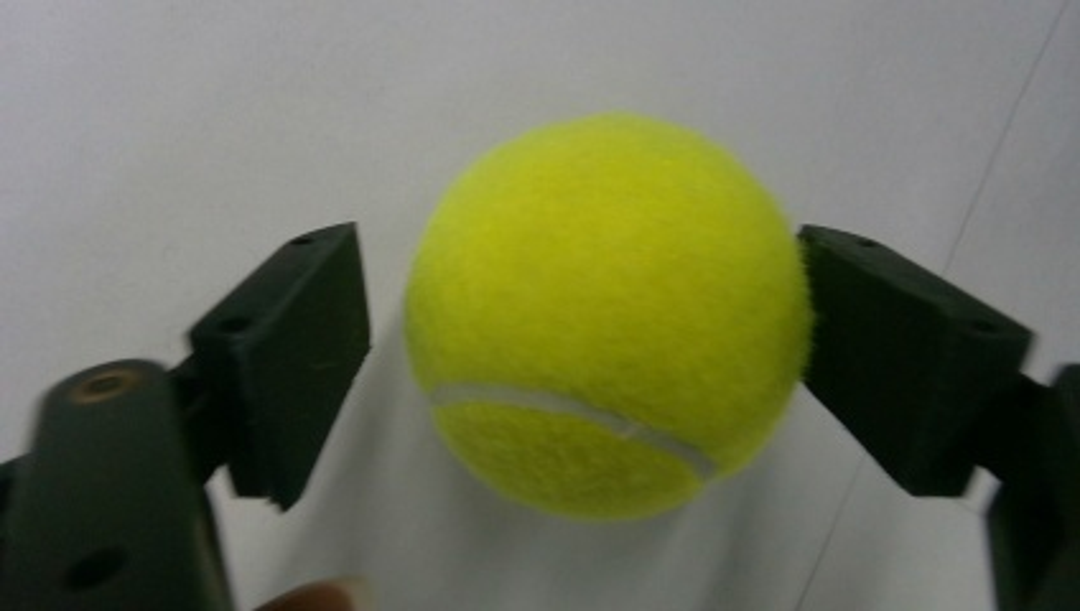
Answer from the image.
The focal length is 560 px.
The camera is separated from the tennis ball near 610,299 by 6.4 centimeters.
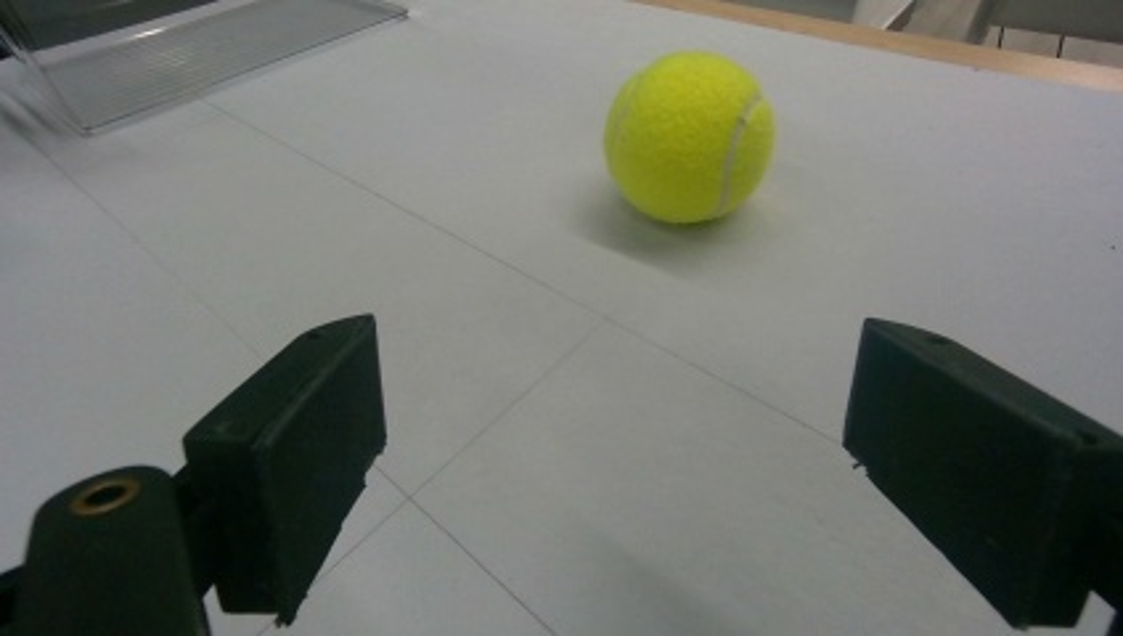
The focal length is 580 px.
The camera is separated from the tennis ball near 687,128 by 20.7 centimeters.
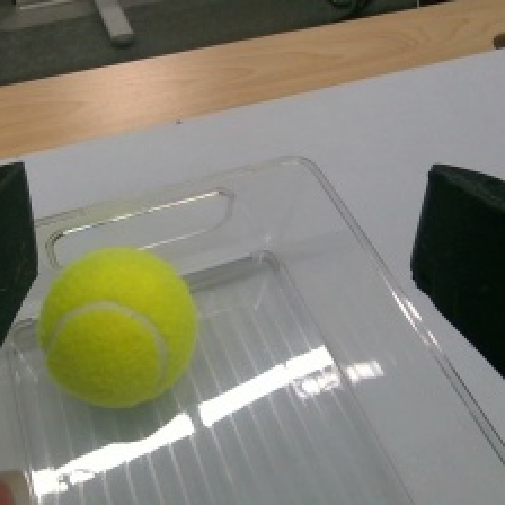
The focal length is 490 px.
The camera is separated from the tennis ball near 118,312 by 17.9 centimeters.
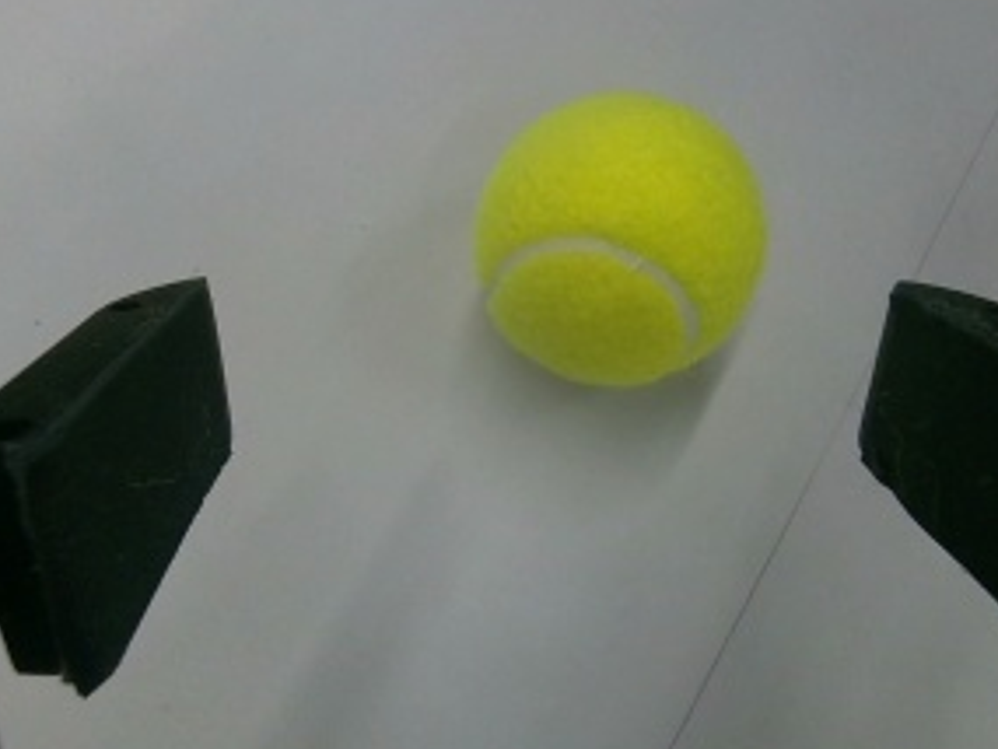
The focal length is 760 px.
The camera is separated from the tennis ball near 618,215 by 14.7 centimeters.
